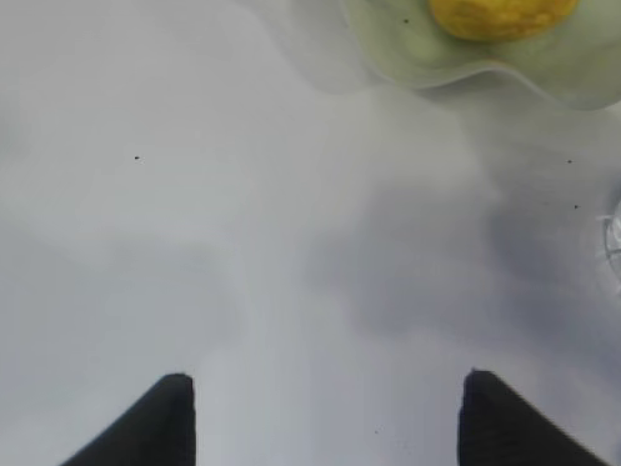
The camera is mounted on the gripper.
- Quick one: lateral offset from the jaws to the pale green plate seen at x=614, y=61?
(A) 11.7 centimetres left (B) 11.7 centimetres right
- B
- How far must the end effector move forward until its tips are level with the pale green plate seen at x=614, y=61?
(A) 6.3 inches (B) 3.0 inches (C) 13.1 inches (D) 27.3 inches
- A
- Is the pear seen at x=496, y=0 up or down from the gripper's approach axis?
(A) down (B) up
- B
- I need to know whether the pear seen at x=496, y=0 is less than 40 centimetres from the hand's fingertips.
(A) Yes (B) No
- A
